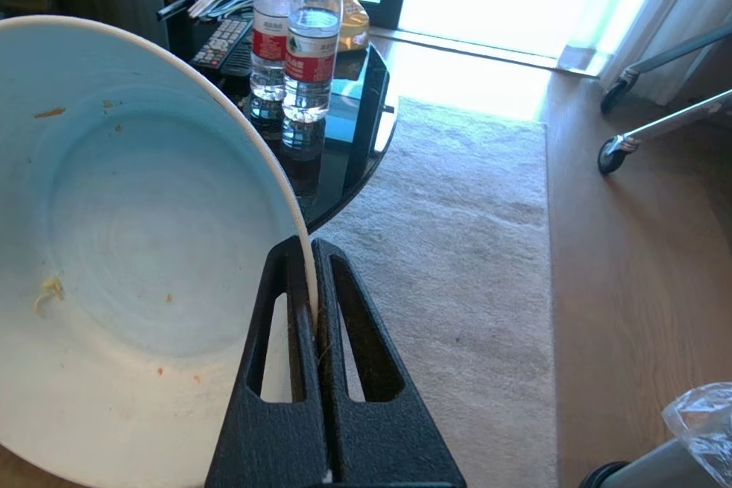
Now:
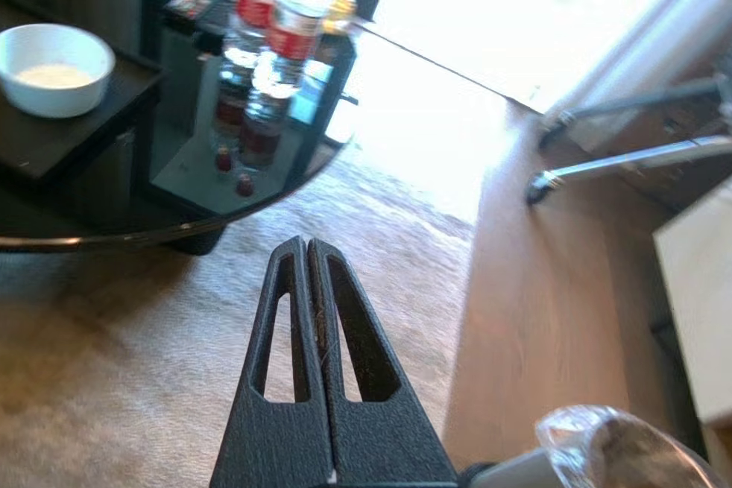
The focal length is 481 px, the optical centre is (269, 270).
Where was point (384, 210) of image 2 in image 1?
[444, 211]
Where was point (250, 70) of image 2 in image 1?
[277, 102]
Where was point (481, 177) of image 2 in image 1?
[544, 156]
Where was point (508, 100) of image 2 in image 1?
[555, 71]
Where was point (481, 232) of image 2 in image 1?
[555, 213]
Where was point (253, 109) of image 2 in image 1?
[287, 138]
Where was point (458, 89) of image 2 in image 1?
[500, 73]
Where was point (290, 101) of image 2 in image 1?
[320, 123]
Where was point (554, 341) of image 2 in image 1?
[667, 315]
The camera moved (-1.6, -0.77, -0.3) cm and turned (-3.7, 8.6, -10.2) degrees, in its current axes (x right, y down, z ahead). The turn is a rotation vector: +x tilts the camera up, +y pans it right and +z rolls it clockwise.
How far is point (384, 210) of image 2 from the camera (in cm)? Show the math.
Match in image 1: (444, 211)
Lens distortion: small
With the camera's turn undone = (444, 211) rotated by (3.7, -8.6, 10.2) degrees = (377, 207)
Parallax in x = 377 - 384 = -7 px, too small to triangulate
Depth by eye ≈ 127.8 cm
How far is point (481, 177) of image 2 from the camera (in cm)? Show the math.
Match in image 1: (544, 156)
Lens distortion: small
With the camera's turn undone = (544, 156) rotated by (3.7, -8.6, 10.2) degrees = (475, 174)
Parallax in x = 475 - 481 = -6 px, too small to triangulate
Depth by eye ≈ 149.8 cm
